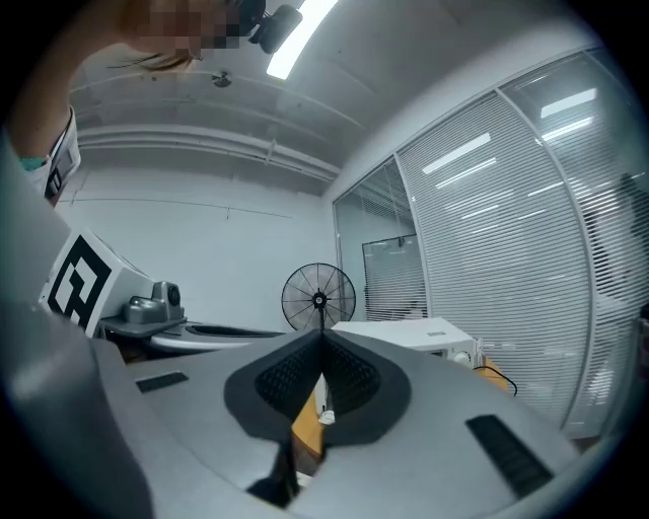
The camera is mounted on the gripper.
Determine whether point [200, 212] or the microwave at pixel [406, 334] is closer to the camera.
the microwave at pixel [406, 334]
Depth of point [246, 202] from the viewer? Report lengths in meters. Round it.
about 1.7 metres
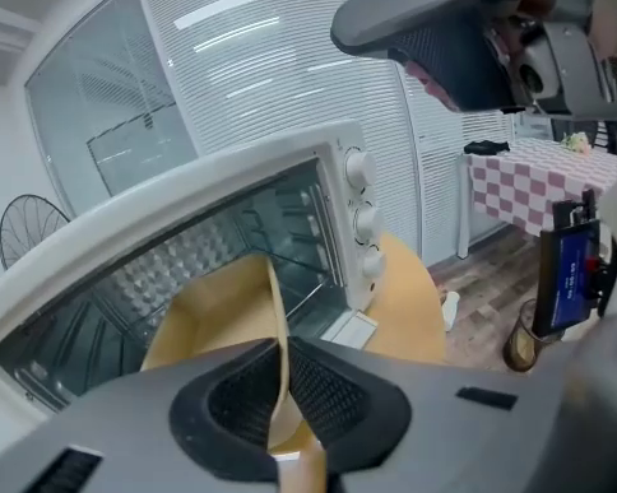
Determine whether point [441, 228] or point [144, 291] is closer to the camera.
point [144, 291]
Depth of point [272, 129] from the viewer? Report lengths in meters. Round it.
about 0.8 metres
